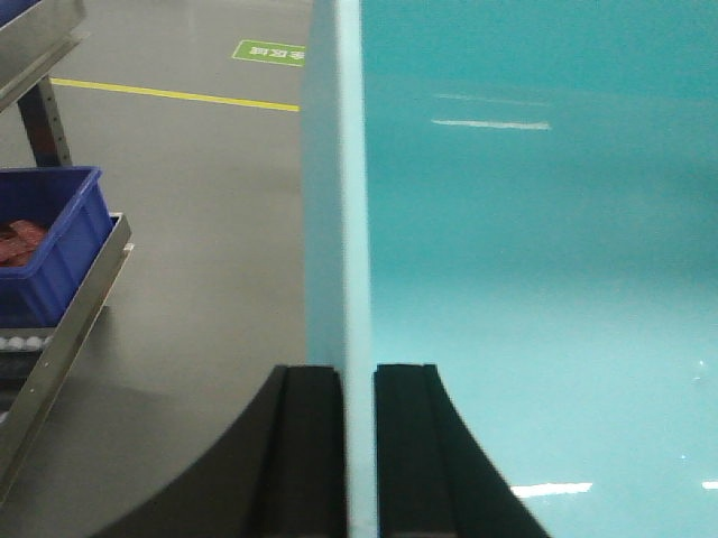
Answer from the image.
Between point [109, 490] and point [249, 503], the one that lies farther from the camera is point [109, 490].
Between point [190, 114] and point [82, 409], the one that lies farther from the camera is point [190, 114].
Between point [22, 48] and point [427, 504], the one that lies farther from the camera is point [22, 48].
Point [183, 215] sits 192.7 cm from the camera.
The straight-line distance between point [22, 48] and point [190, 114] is 177.5 cm.
